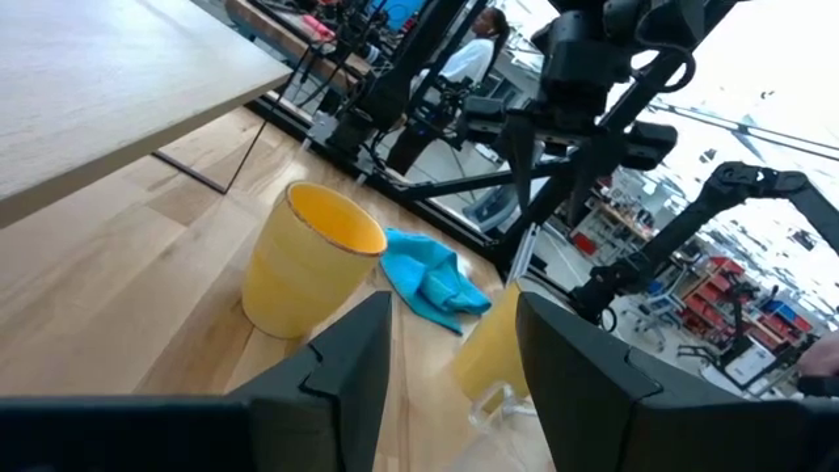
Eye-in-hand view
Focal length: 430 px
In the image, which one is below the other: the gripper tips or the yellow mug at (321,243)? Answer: The gripper tips.
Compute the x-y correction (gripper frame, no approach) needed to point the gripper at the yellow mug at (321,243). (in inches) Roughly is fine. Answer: Left by 3 inches / down by 2 inches.
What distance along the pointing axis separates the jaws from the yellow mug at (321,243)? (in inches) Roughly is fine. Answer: 7 inches.
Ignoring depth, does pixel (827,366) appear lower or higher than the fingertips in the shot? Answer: Lower.
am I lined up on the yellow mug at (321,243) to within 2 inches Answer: Nope.
